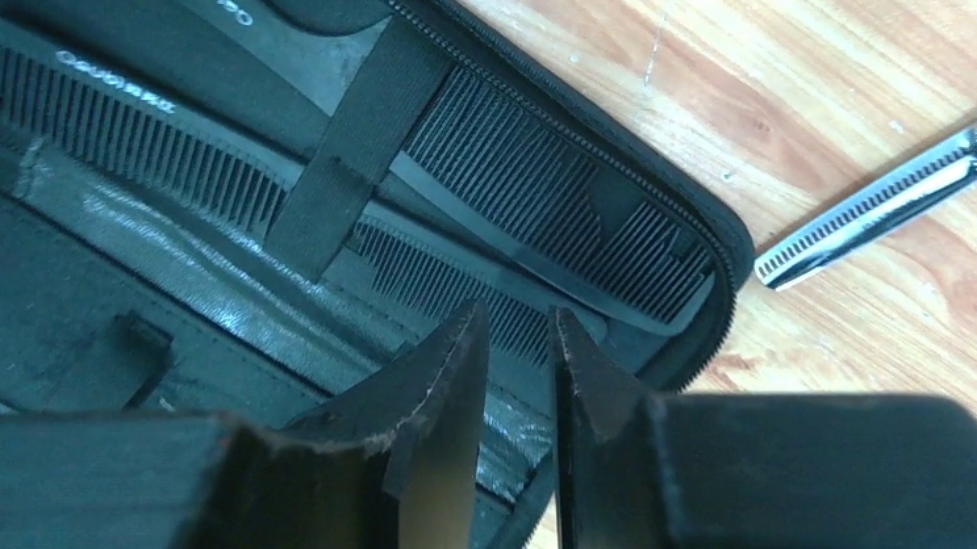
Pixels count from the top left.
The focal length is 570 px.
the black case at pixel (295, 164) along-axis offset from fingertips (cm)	3.2
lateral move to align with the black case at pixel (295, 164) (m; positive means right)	-0.060
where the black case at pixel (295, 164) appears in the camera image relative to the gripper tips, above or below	above
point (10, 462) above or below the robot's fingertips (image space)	below
